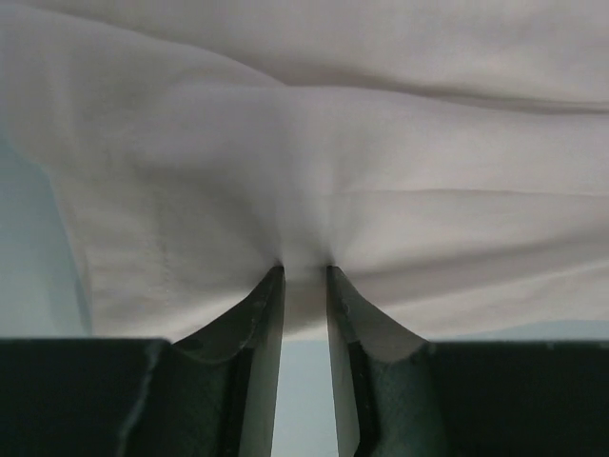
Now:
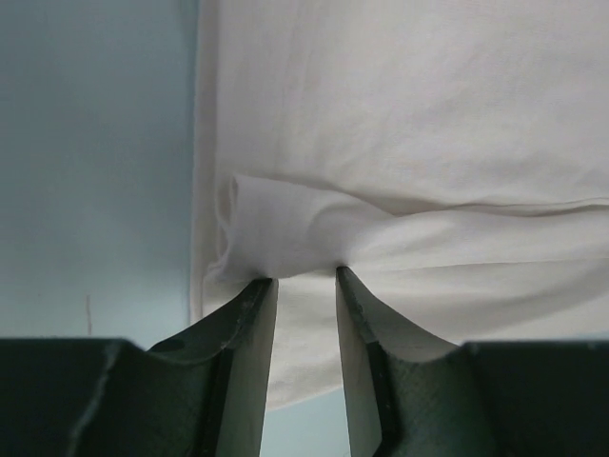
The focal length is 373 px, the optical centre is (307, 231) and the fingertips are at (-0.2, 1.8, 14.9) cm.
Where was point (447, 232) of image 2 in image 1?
[418, 133]
